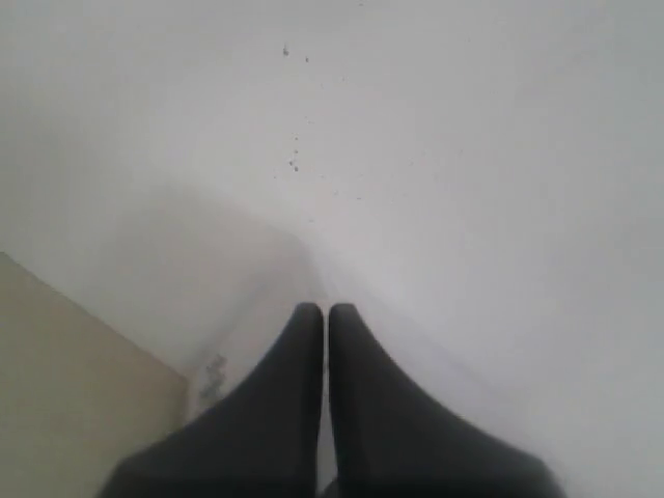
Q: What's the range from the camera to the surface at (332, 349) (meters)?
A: Close to 0.095 meters.
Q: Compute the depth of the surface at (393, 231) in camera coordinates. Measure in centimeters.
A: It's 62.3 centimeters away.
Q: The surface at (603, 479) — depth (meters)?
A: Approximately 0.713 meters.
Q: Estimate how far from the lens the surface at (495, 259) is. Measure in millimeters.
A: 628 millimeters or so.
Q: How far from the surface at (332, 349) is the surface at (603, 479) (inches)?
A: approx 31.3 inches
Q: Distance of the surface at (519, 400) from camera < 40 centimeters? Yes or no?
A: no
